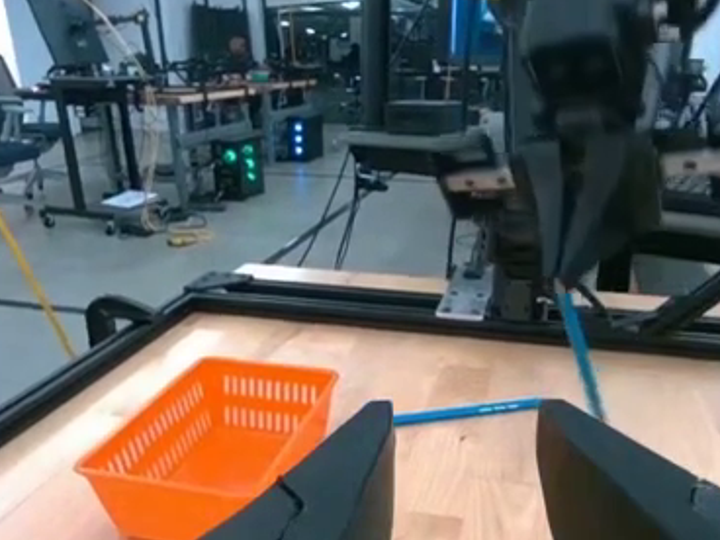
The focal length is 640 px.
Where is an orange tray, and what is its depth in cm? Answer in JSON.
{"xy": [204, 437], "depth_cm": 47.5}
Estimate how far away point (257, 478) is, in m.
0.44
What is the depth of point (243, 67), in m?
5.02
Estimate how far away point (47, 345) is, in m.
2.57
